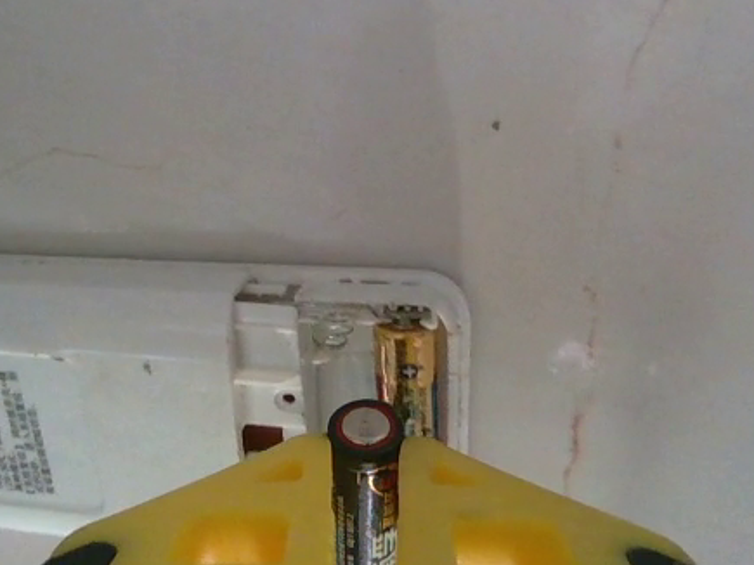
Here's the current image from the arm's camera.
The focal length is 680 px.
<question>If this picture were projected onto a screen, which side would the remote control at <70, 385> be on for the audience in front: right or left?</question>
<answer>Left</answer>
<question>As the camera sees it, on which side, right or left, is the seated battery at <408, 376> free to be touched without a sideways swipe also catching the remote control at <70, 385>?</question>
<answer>Right</answer>
